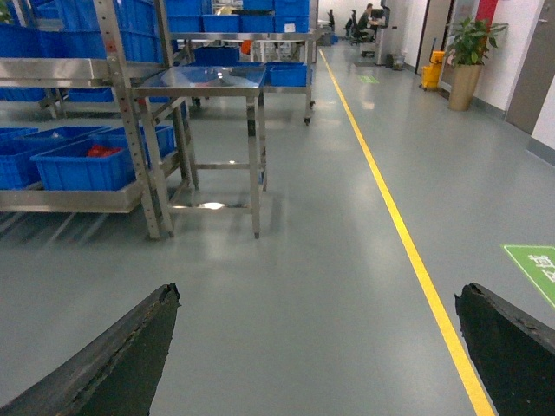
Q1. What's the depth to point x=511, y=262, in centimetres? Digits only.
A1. 171.9

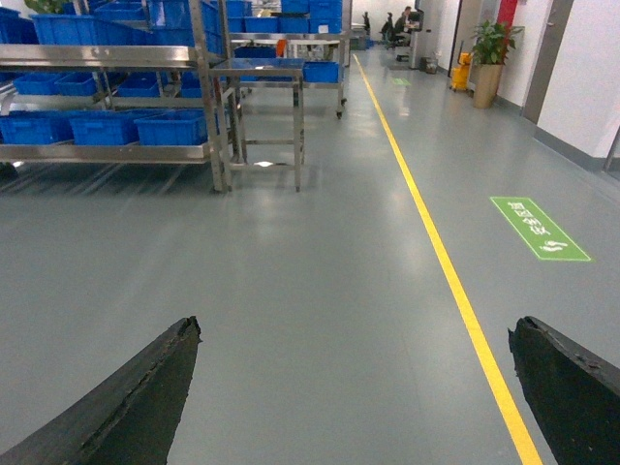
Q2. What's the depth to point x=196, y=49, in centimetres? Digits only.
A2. 217.3

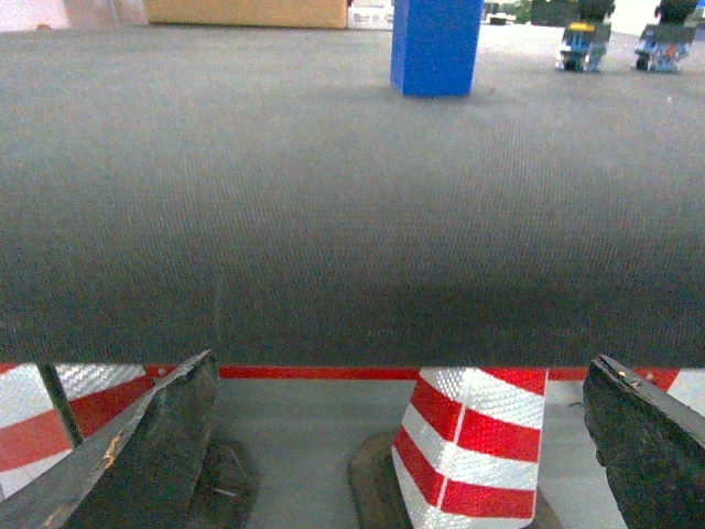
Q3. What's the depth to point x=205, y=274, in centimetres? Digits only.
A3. 15.7

